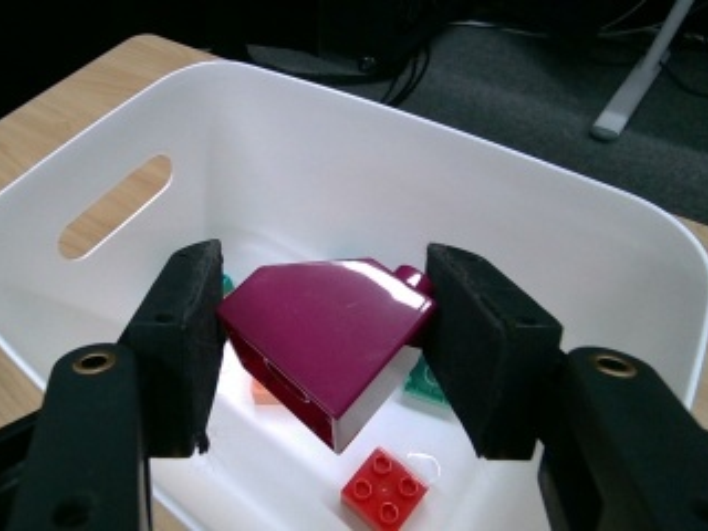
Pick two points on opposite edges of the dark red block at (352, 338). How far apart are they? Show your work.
True size ≈ 3.5 cm
Edge pixels: (271, 265), (399, 381)
Size in the image = √((399 - 271)² + (381 - 265)²) = 173 px
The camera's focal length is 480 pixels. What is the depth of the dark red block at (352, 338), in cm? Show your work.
Depth = focal length · true size / size in the image = 480 · 3.5 / 173 = 9.7 cm
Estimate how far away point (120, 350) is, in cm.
7.1
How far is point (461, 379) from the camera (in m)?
0.086
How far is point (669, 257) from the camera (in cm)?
17.3
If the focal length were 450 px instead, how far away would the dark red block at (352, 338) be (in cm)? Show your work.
Depth = focal length · true size / size in the image = 450 · 3.5 / 173 = 9.1 cm
